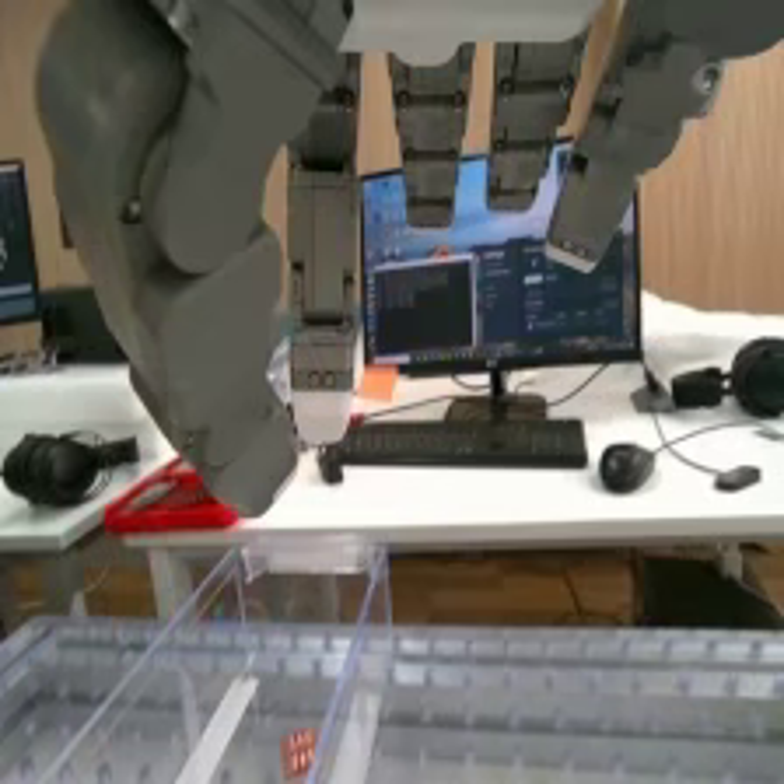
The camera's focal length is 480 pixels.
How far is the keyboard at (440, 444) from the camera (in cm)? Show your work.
Actual span ≈ 40.9 cm
Opposite edges: (344, 444), (582, 444)
Apparent span = 582 - 344 = 238 px
Distance = focal length · actual span / apparent span = 480 · 40.9 / 238 = 82.5 cm
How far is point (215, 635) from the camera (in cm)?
30.5
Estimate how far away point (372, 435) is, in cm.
91.6
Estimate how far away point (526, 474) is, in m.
0.73
